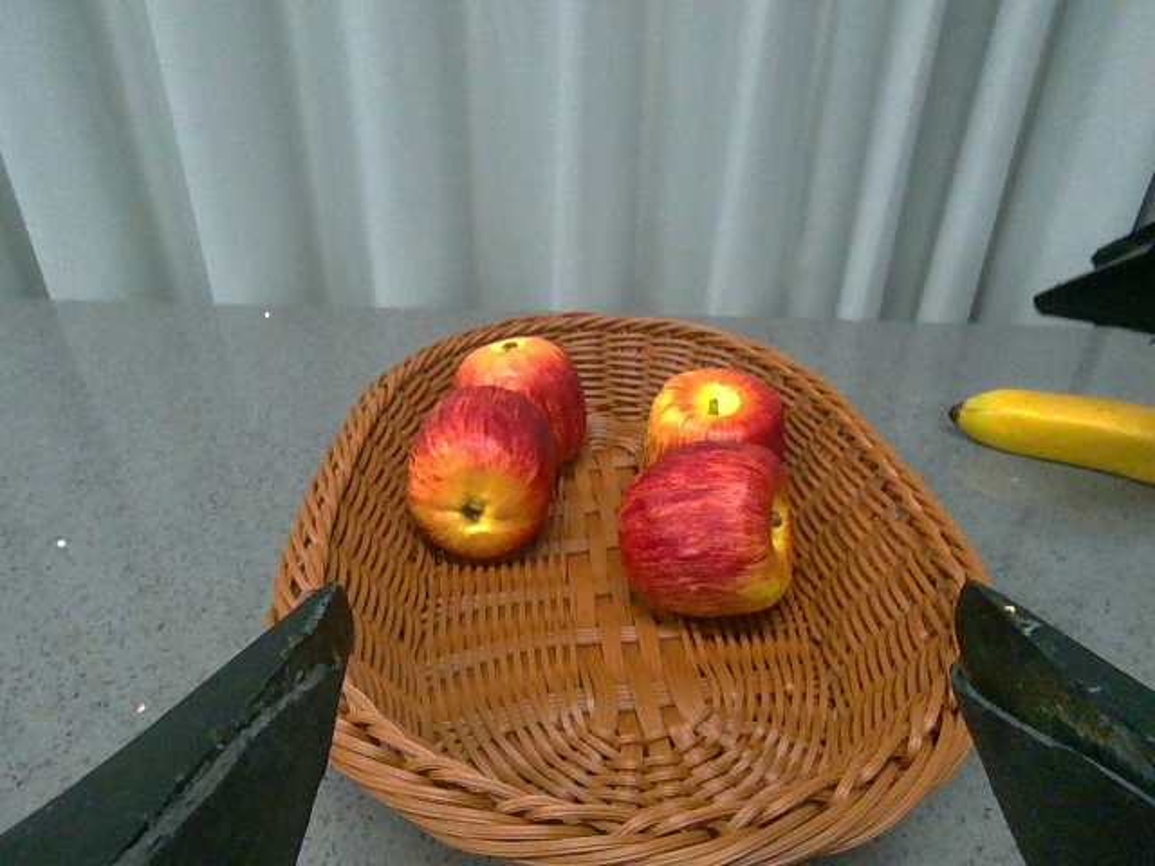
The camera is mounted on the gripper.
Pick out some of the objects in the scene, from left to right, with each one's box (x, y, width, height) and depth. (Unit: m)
brown wicker basket: [269, 314, 716, 552], 0.252 m
red apple: [406, 386, 150, 173], 0.293 m
red apple: [453, 336, 134, 128], 0.355 m
red apple: [617, 442, 175, 175], 0.255 m
red apple: [642, 368, 143, 97], 0.328 m
yellow banana: [949, 390, 206, 94], 0.410 m

